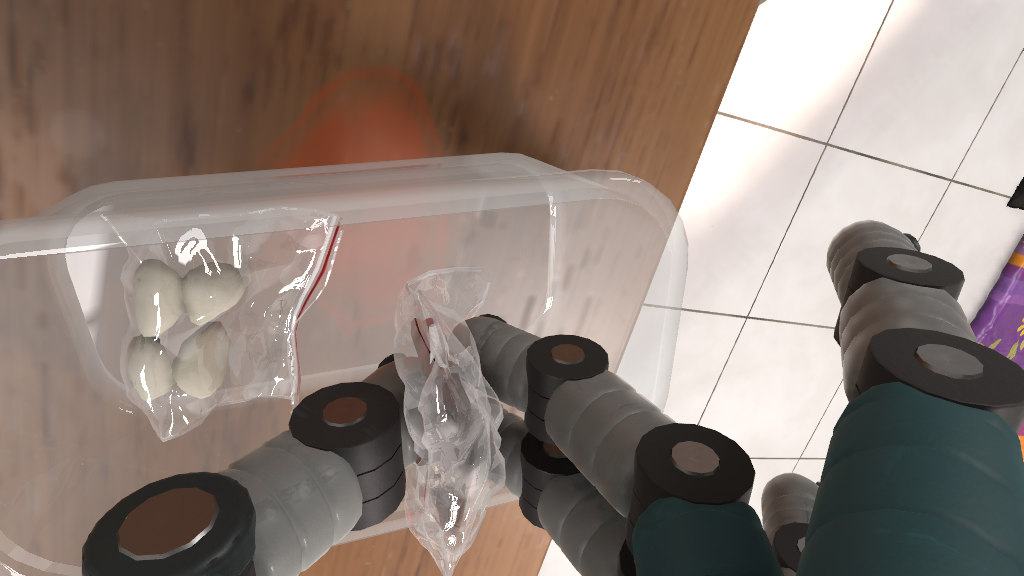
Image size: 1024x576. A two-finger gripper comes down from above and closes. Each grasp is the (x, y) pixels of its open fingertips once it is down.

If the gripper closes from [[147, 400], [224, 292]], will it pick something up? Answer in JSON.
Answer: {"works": false, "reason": "finger_hits_object"}

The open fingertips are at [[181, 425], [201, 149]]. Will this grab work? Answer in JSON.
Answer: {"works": false, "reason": "blocked"}

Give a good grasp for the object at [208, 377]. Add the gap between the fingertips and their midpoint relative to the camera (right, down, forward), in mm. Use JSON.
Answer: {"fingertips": [[90, 293], [285, 304]], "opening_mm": 47, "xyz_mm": [-87, 3, 167]}

